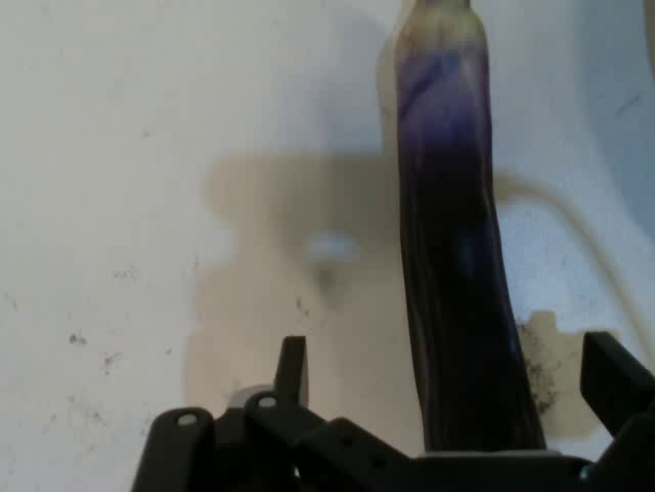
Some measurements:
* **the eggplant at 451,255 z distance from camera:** 0.186 m
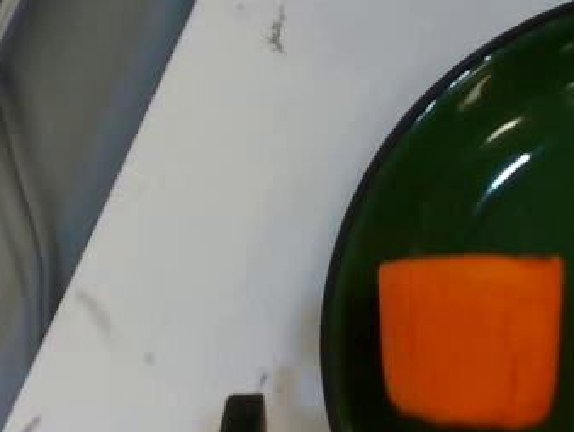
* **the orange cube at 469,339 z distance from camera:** 0.300 m
